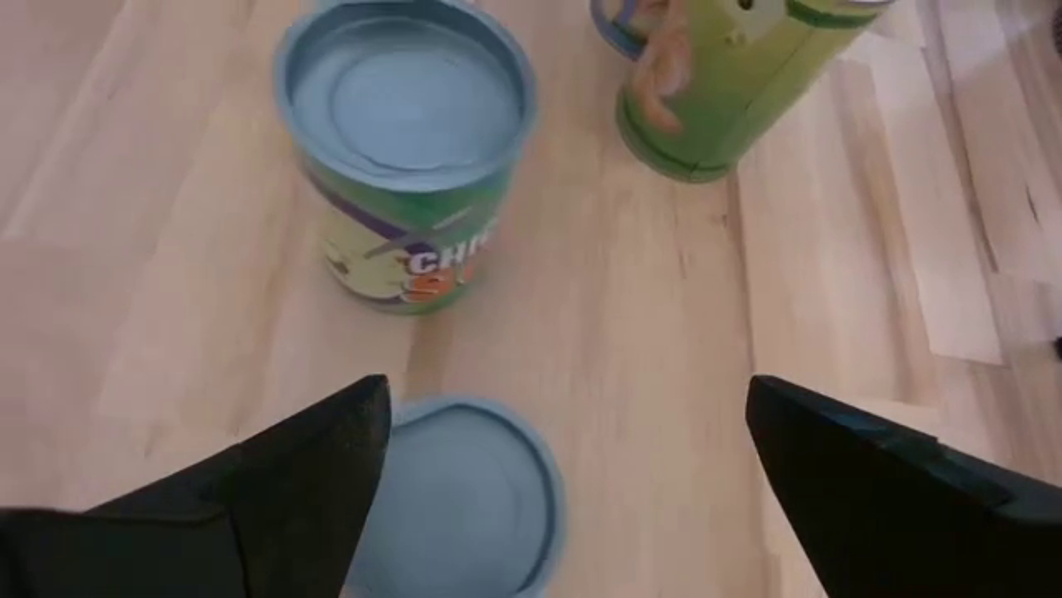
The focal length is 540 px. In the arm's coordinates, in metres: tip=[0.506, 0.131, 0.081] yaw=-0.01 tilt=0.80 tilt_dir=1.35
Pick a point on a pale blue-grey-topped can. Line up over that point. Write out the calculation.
Pale blue-grey-topped can: at (462, 537)
Going straight down, the gripper lands at: (527, 437)
Gap right in the picture ≈ -0.018 m
Gap up in the picture ≈ -0.027 m
Picture right, in the arm's axes = (cos(yaw), sin(yaw)) = (cos(-0.01), sin(-0.01)) = (1.000, -0.010)
Picture up, in the arm's axes = (-sin(yaw), cos(yaw)) = (0.010, 1.000)
Move = gap right × picture right + gap up × picture up = -0.018 × (1.000, -0.010) + (-0.027) × (0.010, 1.000) = (-0.018, -0.027) m
Goal = tip + move = (0.506, 0.131) + (-0.018, -0.027) = (0.488, 0.104) m
Distance to move = √((-0.018)² + (-0.027)²) = 0.032 m
Lined up to begin with (within 0.02 m)? 0.032 ≥ 0.02, so no
